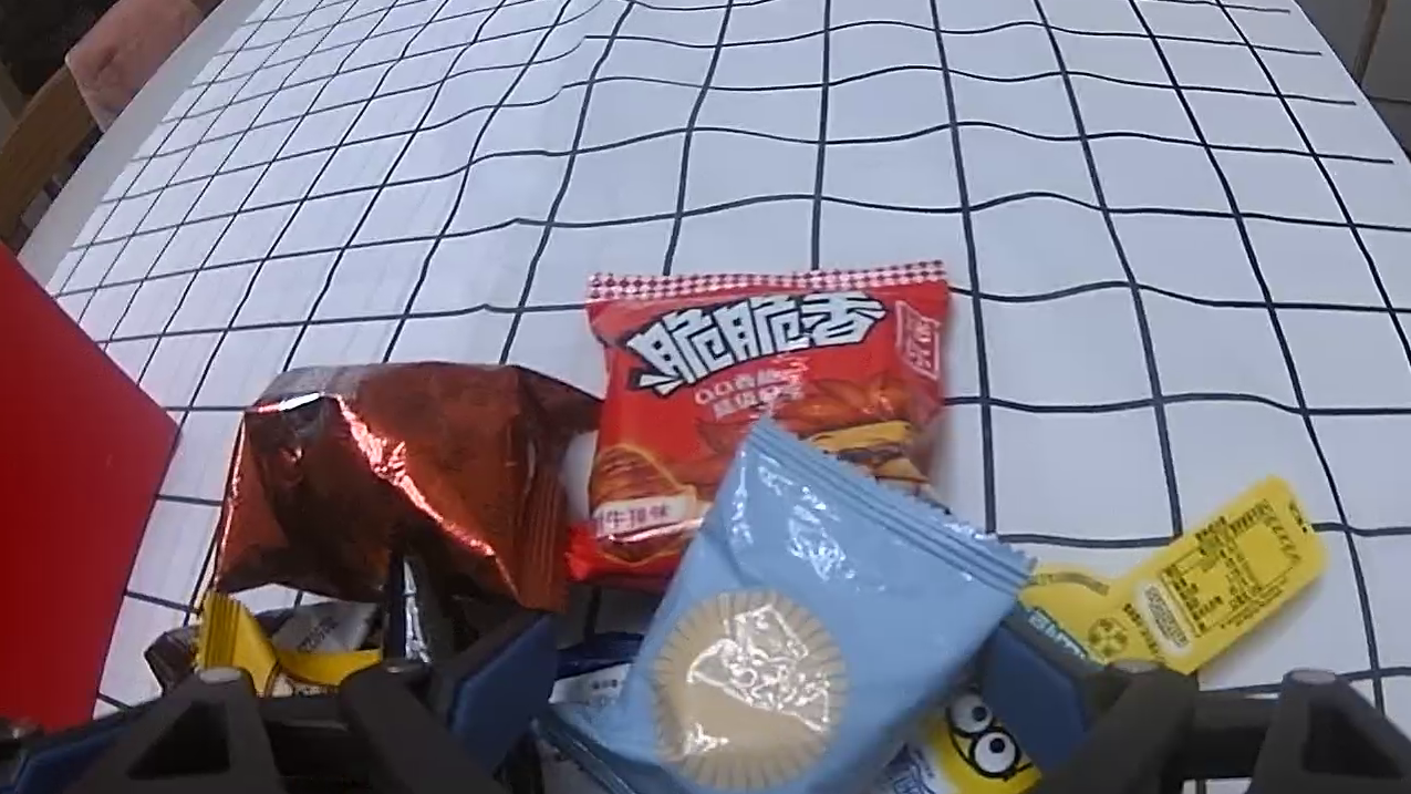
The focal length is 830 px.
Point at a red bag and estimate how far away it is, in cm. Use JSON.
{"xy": [776, 388], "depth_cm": 18.7}
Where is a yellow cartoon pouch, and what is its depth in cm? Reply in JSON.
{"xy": [1172, 600], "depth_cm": 15.8}
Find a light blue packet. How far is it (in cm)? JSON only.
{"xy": [787, 631], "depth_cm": 13.7}
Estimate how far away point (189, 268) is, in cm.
31.1
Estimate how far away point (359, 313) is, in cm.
26.8
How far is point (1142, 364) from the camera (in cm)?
20.6
